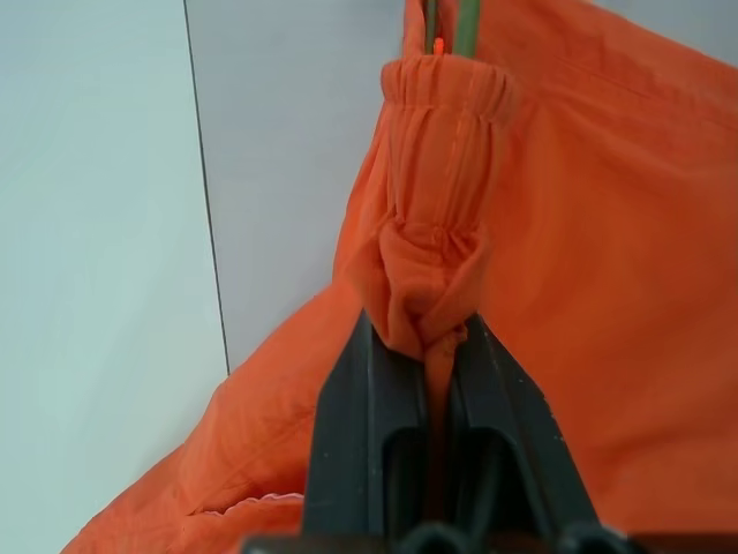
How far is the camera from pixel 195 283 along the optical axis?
1.053ft

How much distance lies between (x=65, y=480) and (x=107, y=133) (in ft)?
0.884

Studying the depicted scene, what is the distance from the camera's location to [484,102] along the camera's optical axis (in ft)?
0.221

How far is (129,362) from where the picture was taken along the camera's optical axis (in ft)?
1.049

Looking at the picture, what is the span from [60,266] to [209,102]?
0.175 metres

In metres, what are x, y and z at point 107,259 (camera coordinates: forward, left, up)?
(0.345, 0.199, 0.014)

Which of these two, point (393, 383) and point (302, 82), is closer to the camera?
point (393, 383)

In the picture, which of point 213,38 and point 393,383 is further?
point 213,38

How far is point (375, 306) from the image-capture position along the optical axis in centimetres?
6.9

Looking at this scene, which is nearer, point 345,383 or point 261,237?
point 345,383

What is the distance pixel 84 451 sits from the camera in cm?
31.3

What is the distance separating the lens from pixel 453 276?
0.227 ft

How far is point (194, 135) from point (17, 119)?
0.629 feet

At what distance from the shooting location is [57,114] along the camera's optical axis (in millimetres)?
395

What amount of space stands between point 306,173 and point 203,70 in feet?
0.451

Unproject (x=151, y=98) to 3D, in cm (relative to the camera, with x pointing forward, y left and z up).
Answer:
(37.1, 17.8, 14.7)

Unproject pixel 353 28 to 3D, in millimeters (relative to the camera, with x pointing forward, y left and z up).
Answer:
(340, 11, 188)

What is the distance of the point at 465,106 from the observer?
2.65 inches

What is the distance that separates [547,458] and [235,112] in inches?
13.70

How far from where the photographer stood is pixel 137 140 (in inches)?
14.36
